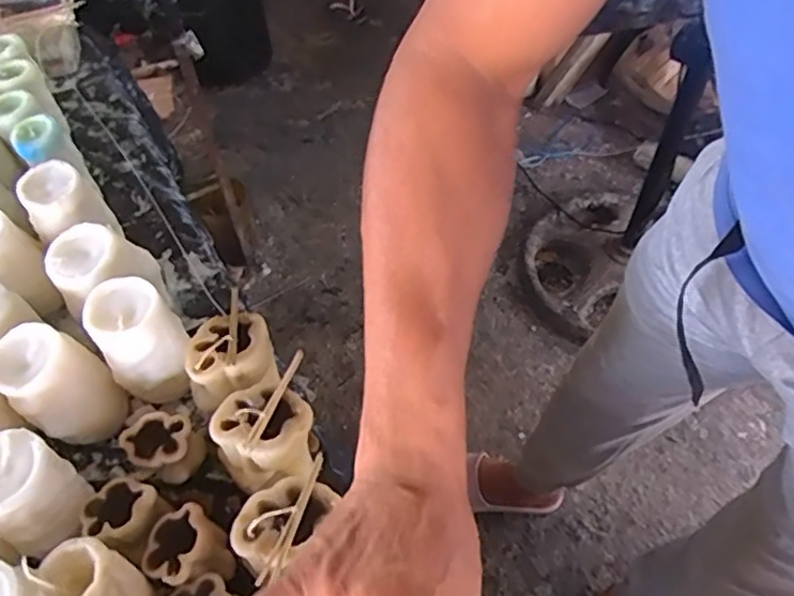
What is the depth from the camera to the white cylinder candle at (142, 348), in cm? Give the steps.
Opposite edges: (106, 281), (179, 399)
Physical span parallel to the image plane: about 11.7 cm
Span in the image = sqrt((179 - 106)^2 + (399 - 281)^2) = 139 px
Focal length: about 640 px
Depth = focal length * physical span / span in the image = 640 * 11.7 / 139 = 53.9 cm
